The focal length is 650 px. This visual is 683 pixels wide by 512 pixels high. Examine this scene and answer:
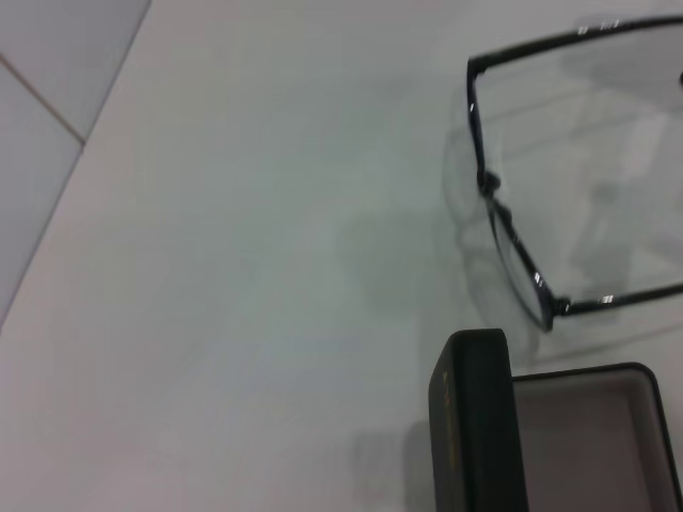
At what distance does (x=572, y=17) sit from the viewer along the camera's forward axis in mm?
372

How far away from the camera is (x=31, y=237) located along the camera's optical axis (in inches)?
15.24

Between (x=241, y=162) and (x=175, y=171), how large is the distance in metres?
0.043

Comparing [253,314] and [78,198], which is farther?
[78,198]

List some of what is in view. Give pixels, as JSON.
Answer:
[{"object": "lid", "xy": [475, 428]}]

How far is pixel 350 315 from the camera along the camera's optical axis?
319mm

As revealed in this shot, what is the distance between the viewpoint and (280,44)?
429 millimetres

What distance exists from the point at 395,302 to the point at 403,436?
0.065 meters

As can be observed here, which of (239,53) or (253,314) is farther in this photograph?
(239,53)

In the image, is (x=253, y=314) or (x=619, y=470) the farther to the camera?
(x=253, y=314)

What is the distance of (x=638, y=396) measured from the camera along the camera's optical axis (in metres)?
0.260

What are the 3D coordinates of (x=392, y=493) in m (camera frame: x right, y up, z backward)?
(0.024, -0.098, -0.273)

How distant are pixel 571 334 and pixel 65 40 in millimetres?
338

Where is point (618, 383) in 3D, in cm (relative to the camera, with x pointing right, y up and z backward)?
(11.5, -5.0, -26.5)

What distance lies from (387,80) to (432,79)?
0.027 m

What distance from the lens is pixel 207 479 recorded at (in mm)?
299

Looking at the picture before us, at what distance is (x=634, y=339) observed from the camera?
27.5 cm

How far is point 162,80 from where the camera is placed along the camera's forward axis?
0.440m
